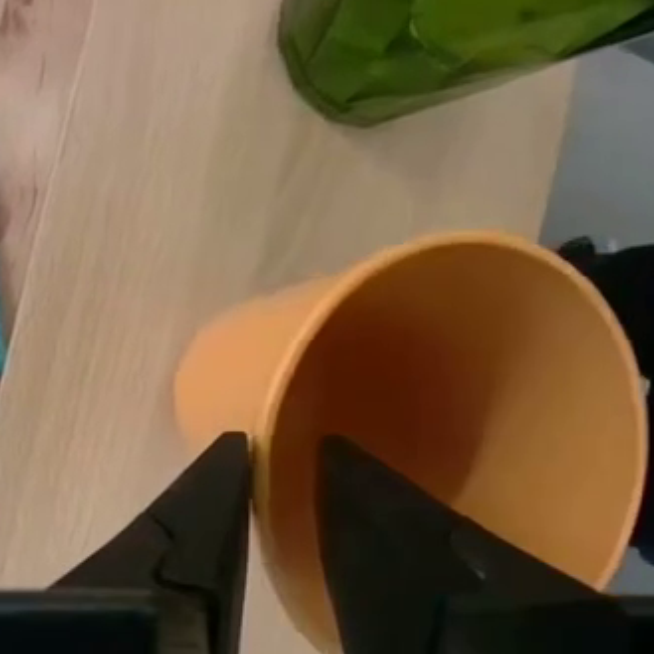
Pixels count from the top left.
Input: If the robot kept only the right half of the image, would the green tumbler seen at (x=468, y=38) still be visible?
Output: yes
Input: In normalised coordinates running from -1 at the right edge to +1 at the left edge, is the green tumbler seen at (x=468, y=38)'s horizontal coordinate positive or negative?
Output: negative
